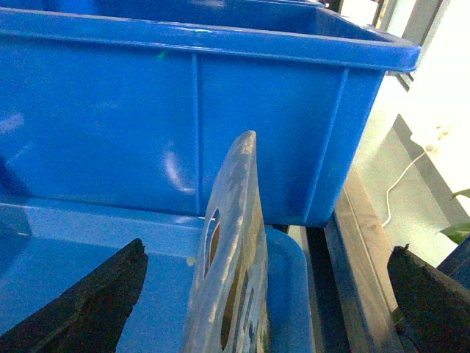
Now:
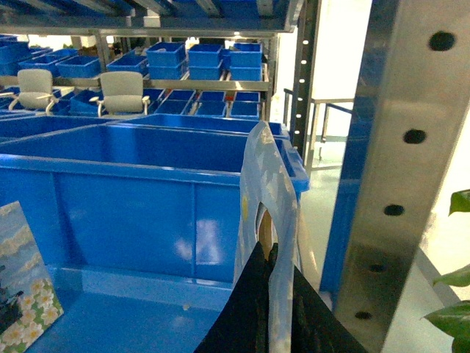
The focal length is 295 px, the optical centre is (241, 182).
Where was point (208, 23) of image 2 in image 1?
out of view
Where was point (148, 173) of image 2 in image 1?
[101, 29]
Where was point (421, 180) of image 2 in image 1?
out of view
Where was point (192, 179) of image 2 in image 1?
[189, 41]
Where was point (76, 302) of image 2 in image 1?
[20, 254]
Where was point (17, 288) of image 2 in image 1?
out of view
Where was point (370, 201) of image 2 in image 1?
out of view
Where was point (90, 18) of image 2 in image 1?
out of view
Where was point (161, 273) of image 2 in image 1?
[148, 208]
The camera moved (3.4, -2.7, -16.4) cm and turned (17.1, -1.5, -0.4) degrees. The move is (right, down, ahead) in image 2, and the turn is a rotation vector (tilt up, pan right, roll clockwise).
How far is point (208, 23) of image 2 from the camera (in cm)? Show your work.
In image 1: out of view, so can't triangulate
Depth ≈ 84.3 cm
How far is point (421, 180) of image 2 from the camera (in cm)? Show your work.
In image 1: out of view, so can't triangulate
Depth ≈ 17.7 cm
